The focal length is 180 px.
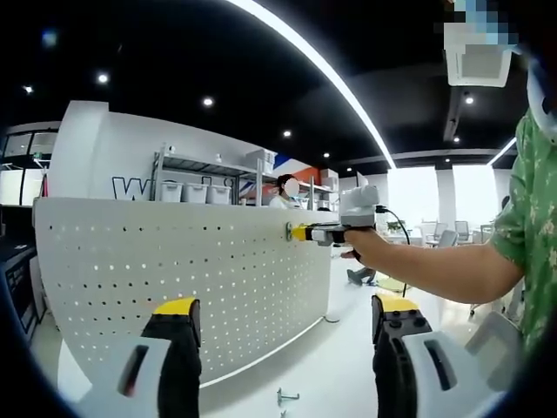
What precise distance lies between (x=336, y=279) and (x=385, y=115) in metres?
3.225

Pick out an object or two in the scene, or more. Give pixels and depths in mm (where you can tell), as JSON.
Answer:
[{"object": "white table", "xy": [331, 374]}, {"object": "white pegboard", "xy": [183, 279], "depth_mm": 239}, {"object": "small metal hook", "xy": [282, 396]}, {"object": "green patterned sleeve", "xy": [512, 230]}]

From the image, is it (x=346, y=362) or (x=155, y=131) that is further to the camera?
(x=155, y=131)

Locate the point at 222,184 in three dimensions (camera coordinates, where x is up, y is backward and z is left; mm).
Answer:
(497, -2992, 1029)

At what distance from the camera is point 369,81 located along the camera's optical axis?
6.204ft

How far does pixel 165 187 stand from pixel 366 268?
206.3 cm

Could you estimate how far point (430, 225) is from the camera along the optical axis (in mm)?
4187

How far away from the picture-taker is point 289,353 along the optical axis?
0.374 metres

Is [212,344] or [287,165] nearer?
[212,344]

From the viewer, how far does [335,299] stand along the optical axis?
2.339 feet

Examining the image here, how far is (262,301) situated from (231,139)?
3296 millimetres

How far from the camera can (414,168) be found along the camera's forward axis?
4.625 metres

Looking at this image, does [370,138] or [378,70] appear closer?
[378,70]

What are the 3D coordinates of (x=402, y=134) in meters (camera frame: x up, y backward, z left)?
(1.778, -3.231, -2.698)

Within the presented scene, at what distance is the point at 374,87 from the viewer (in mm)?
1997

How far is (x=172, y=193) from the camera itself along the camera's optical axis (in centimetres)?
184.0

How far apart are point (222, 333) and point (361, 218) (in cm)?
36.3

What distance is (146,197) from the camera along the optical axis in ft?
6.566
